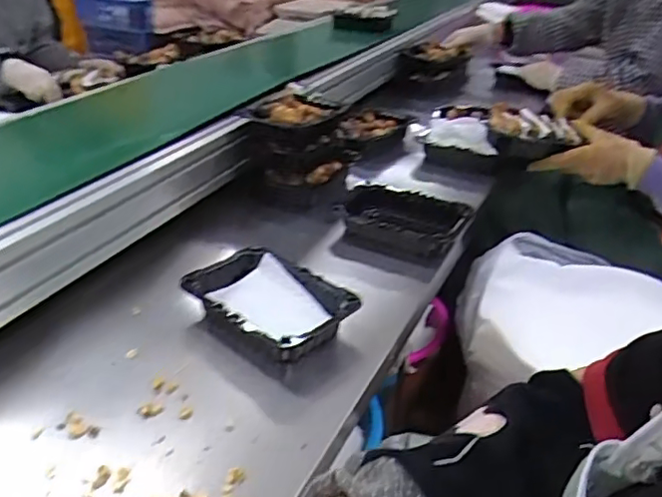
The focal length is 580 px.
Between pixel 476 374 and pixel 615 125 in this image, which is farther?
pixel 615 125

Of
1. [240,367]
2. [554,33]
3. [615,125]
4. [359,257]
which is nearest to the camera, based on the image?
[240,367]

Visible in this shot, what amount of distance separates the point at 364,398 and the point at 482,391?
31.3 centimetres

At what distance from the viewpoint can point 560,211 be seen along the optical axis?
1.056 meters

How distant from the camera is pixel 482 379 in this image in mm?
830

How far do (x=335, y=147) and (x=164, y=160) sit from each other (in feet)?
1.020

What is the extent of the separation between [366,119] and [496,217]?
14.95 inches

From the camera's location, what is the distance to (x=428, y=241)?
81.8cm

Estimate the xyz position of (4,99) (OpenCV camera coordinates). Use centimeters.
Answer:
(-71.1, -32.4, 126.8)

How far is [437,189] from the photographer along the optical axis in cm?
106.0

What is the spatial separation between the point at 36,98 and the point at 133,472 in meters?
1.019

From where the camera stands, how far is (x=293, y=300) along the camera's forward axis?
697 millimetres

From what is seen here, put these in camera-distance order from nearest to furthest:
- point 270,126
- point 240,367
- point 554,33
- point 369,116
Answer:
point 240,367 → point 270,126 → point 369,116 → point 554,33

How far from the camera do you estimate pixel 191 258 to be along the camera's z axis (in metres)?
0.839

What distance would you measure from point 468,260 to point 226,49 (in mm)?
881

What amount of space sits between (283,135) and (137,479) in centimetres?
56.6

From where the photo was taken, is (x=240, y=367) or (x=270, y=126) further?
(x=270, y=126)

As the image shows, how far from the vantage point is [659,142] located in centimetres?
109.1

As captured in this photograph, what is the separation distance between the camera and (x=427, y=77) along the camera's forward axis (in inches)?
65.45

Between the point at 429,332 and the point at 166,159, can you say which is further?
the point at 429,332

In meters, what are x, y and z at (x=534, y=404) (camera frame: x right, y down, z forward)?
(0.119, 0.091, 0.341)

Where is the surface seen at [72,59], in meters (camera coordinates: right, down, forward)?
(-0.681, -0.497, 1.533)

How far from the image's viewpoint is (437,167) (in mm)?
1107
